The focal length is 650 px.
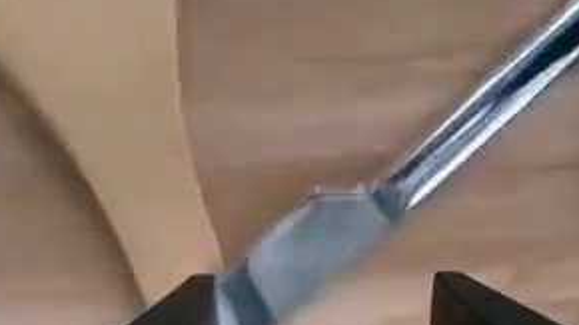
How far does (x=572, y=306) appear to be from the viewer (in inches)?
6.99

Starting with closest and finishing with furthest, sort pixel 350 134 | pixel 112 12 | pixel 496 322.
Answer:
pixel 496 322 → pixel 112 12 → pixel 350 134

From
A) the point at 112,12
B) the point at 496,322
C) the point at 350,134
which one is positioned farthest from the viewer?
the point at 350,134

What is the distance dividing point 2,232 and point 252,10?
0.220 ft

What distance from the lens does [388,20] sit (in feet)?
0.450

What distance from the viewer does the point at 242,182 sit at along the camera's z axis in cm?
14.0

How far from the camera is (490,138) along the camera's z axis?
0.153 m

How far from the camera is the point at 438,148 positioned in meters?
0.150

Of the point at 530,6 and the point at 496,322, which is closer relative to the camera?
the point at 496,322

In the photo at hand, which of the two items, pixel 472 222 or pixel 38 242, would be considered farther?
pixel 472 222

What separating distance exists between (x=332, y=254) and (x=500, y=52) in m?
0.059

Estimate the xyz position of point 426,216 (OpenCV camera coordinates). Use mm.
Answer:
(33, 13, 155)

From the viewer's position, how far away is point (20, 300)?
0.134m

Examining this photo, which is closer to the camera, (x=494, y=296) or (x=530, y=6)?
(x=494, y=296)

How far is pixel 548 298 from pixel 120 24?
0.427ft

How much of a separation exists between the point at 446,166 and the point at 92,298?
0.086m

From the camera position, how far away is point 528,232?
165 millimetres

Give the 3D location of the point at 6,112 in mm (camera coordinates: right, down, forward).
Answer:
(-54, -9, 122)

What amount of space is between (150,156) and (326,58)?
0.137 feet

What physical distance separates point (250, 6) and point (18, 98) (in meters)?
0.048

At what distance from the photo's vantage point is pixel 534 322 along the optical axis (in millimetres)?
84

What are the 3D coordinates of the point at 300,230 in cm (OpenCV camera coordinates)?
(0.3, 1.6, 14.8)

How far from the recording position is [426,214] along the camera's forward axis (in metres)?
0.155
